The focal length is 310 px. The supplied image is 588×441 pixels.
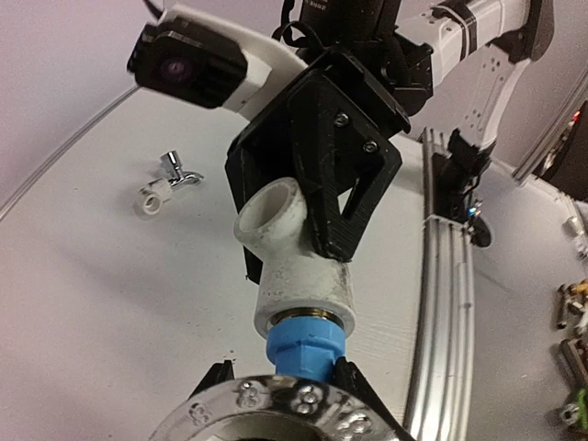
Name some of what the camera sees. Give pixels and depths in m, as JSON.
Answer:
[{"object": "white elbow pipe fitting", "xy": [296, 268], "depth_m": 0.107}, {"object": "silver faucet", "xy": [176, 171], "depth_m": 0.477}]

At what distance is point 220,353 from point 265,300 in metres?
0.296

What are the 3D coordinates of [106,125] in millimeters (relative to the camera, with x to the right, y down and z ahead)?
(-386, -192, 577)

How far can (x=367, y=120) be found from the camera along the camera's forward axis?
0.148m

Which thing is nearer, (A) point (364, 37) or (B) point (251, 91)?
(B) point (251, 91)

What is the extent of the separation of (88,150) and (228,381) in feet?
2.005

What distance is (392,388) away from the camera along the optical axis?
0.354 metres

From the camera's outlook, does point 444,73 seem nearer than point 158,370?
Yes

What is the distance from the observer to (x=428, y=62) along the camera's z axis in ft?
0.763

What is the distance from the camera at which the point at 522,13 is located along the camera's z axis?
245mm

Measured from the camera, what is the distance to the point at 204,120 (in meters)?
0.624

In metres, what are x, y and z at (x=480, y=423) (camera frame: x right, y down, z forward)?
(0.278, 0.297, 0.317)

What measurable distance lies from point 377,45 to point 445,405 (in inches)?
16.99

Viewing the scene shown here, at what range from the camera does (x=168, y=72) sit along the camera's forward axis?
0.132 metres

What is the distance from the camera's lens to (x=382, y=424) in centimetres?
6.0

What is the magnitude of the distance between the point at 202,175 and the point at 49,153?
34.9 centimetres

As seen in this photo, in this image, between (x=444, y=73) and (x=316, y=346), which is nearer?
(x=316, y=346)

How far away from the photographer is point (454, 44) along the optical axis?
0.239 m
